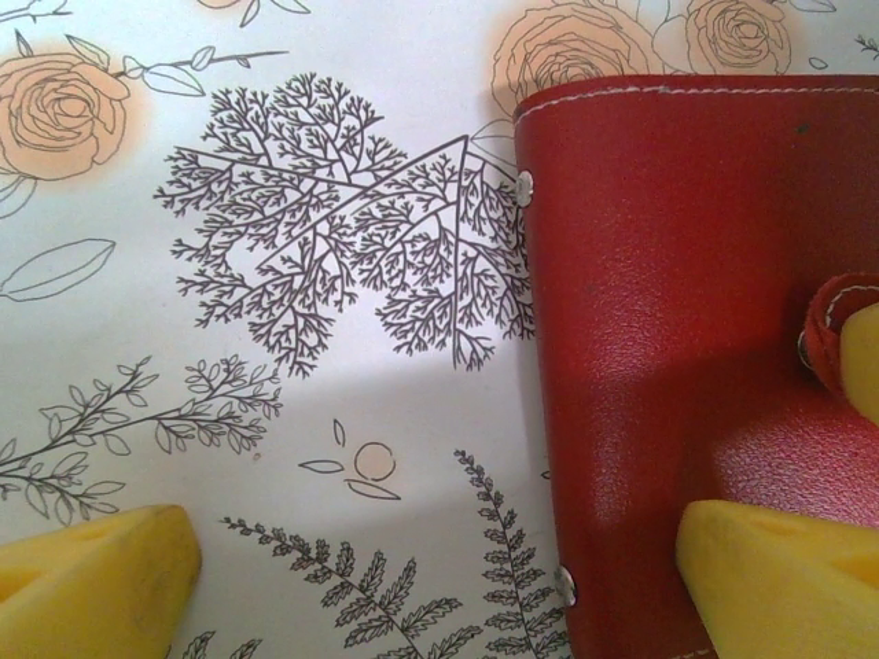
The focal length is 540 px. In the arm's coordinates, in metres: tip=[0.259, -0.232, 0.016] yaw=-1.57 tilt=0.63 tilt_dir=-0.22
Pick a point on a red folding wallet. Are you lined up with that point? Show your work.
Red folding wallet: at (697, 205)
Going straight down, the gripper lands at: (449, 520)
Error right in the image ≈ 0.042 m
Error up in the image ≈ 0.055 m
Image right, in the arm's axes = (cos(yaw), sin(yaw)) = (cos(-1.57), sin(-1.57)) = (0.001, -1.000)
Image up, in the arm's axes = (-sin(yaw), cos(yaw)) = (1.000, 0.001)
Move = error right × image right + error up × image up = 0.042 × (0.001, -1.000) + 0.055 × (1.000, 0.001) = (0.055, -0.042) m
Target = tip + move = (0.259, -0.232) + (0.055, -0.042) = (0.314, -0.274) m
Length of the move = √(0.055² + (-0.042)²) = 0.069 m
Lined up (within 0.02 m)? 0.069 ≥ 0.02, so no
